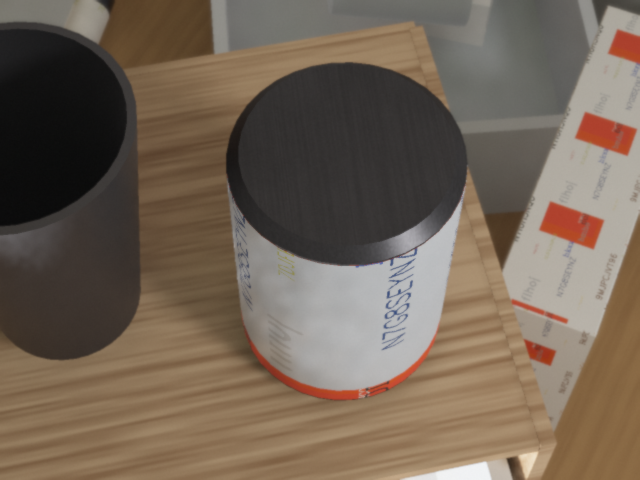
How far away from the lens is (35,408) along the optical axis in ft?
1.529

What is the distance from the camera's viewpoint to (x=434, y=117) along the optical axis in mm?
396

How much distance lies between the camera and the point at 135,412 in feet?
1.527

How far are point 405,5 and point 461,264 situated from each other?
0.572 m

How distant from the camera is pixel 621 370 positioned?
990 mm

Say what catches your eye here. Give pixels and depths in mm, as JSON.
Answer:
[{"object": "can", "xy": [344, 225], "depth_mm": 377}]

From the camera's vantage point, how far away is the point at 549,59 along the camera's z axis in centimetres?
112.8

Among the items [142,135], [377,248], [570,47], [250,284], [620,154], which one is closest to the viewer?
[377,248]

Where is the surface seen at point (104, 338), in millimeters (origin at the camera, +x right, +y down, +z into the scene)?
(-79, 36, 470)

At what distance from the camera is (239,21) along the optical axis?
1.156 meters

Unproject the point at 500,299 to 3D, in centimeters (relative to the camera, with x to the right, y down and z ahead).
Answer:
(6.9, 2.3, 48.8)

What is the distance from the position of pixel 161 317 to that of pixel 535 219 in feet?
0.897

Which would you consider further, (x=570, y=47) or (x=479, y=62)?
(x=479, y=62)

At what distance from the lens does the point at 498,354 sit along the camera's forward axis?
477 mm

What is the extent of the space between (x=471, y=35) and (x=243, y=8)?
0.679ft

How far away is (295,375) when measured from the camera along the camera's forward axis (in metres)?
0.454

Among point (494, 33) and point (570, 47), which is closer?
point (570, 47)

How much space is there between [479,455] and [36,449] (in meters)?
0.158
